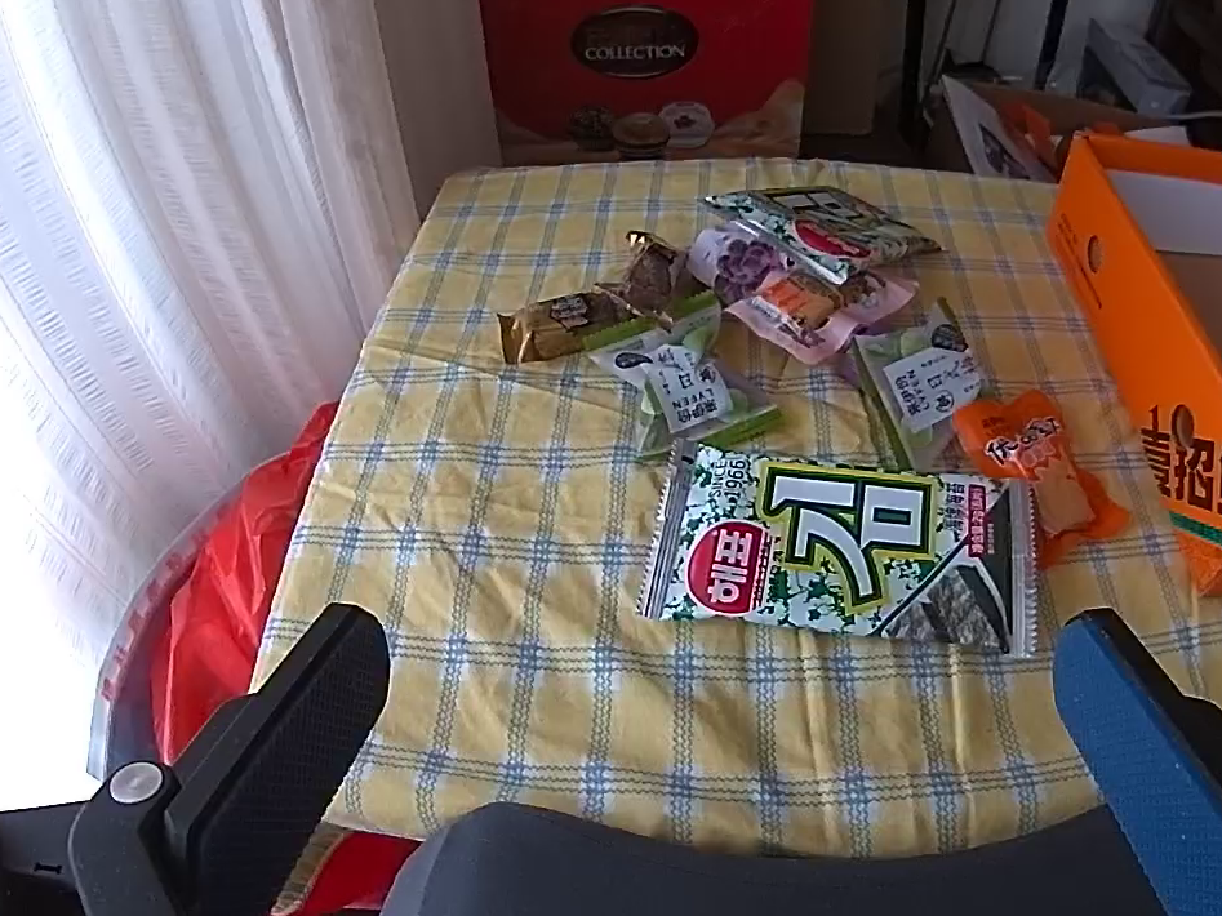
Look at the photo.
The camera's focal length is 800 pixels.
### What would the green-and-white snack packet at x=764, y=541 measure tip to tip?
Approximately 14.7 cm

### How far back from the lens is the orange packet at x=1016, y=441?
Approximately 32.1 cm

### How far away does the green-and-white snack packet at x=764, y=541 sit from the point where this was shot?
Approximately 29.4 cm

